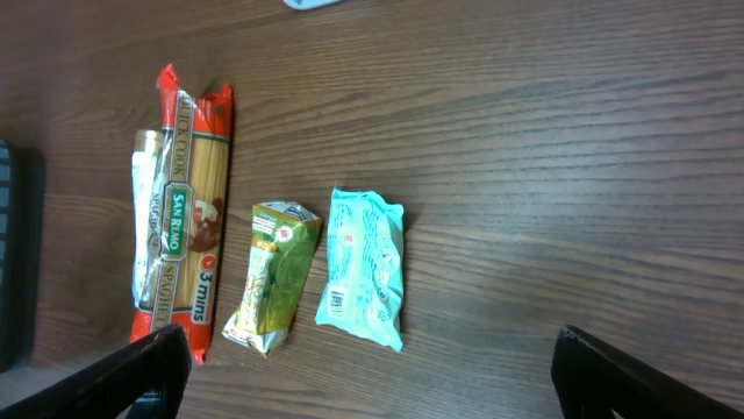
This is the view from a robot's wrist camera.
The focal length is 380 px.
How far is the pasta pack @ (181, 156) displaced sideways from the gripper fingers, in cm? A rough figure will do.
19 centimeters left.
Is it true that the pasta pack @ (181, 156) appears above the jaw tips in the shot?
Yes.
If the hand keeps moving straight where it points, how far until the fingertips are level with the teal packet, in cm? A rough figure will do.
18 centimeters.
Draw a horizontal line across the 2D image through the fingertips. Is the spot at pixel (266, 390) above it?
No.
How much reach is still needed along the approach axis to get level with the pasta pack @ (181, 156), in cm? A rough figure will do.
29 centimeters.
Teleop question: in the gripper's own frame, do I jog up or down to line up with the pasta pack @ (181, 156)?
Down.
